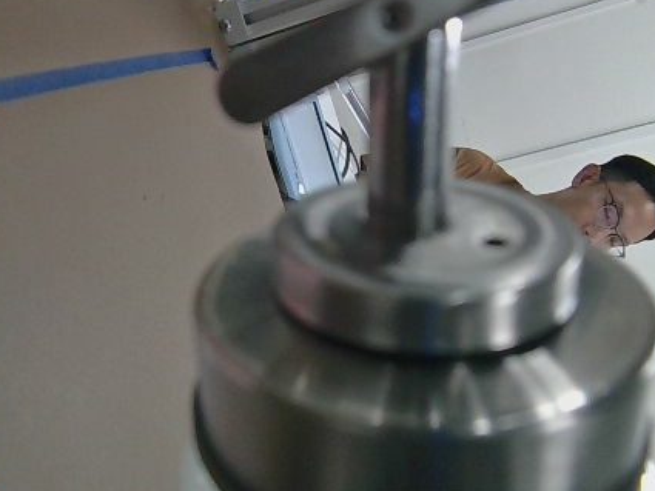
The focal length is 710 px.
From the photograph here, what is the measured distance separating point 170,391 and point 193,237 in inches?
4.24

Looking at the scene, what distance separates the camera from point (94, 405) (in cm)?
31.8

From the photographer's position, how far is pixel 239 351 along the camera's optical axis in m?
0.17

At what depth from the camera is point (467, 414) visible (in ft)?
0.49

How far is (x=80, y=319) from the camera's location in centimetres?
32.7

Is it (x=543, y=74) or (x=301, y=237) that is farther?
(x=543, y=74)

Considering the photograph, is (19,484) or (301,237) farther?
(19,484)

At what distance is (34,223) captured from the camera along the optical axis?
1.048ft

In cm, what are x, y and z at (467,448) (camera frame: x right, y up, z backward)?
(2.9, -4.3, -14.9)

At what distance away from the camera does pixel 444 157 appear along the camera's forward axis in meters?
0.18

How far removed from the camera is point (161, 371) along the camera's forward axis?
36.9cm

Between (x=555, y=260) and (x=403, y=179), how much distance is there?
4.3cm

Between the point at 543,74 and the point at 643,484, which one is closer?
the point at 643,484

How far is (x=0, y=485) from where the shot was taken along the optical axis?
0.851 feet

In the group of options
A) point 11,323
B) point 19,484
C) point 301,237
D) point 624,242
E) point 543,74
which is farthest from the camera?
point 543,74

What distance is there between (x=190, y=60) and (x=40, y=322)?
0.27m

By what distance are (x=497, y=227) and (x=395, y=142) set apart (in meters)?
0.04

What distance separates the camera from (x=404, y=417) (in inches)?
5.91

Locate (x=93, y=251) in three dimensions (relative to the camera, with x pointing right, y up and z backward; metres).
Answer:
(-0.115, -0.003, -0.351)

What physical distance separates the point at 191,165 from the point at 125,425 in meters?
0.19

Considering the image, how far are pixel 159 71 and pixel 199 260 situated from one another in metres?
0.13

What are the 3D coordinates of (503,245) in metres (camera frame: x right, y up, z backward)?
(0.045, 0.000, -0.181)

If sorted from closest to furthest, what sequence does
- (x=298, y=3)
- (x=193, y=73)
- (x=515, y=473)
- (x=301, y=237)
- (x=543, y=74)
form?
(x=515, y=473), (x=301, y=237), (x=193, y=73), (x=298, y=3), (x=543, y=74)
